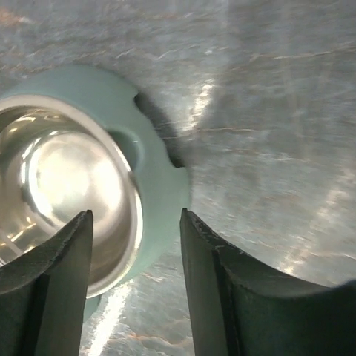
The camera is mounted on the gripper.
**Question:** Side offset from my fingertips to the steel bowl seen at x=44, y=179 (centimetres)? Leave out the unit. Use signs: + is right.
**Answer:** -7.0

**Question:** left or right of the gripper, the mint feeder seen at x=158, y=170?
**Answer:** right

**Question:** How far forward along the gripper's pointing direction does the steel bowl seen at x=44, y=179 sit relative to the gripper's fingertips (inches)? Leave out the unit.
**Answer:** 2.9

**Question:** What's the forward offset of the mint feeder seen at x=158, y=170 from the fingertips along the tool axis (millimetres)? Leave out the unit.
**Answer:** 40

